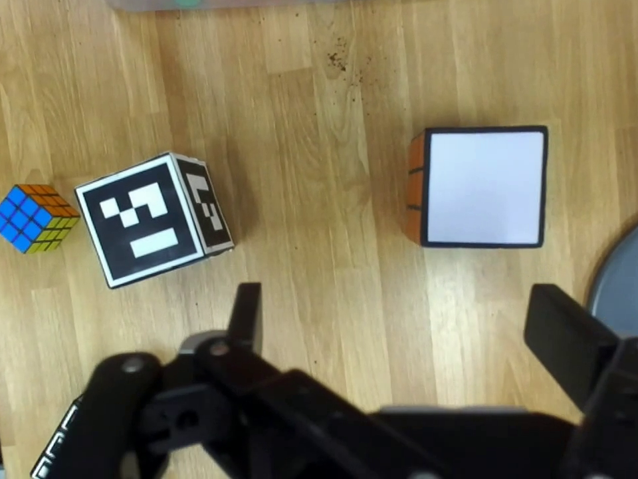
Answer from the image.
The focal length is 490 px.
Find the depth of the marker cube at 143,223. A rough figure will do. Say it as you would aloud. twenty-four centimetres
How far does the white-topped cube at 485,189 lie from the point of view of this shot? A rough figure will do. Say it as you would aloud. twenty-two centimetres
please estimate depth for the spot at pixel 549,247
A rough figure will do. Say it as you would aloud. twenty-eight centimetres
